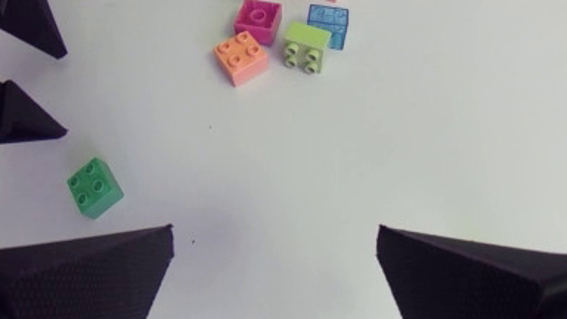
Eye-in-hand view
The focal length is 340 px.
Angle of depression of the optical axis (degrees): 71 degrees
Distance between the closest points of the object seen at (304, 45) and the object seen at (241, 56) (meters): 0.013 metres
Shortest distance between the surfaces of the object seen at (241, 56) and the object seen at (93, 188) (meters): 0.111 metres
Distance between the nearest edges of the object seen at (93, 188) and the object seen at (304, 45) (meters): 0.153 metres
